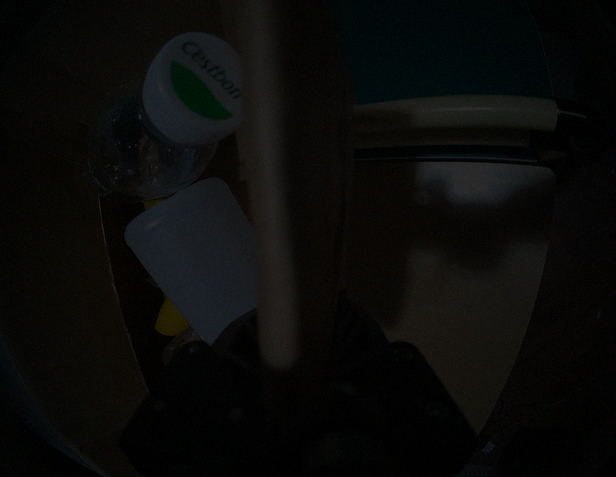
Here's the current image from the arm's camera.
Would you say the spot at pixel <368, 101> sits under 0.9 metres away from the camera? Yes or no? Yes
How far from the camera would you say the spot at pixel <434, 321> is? 0.442 metres
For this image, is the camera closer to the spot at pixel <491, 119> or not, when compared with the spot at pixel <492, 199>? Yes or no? Yes
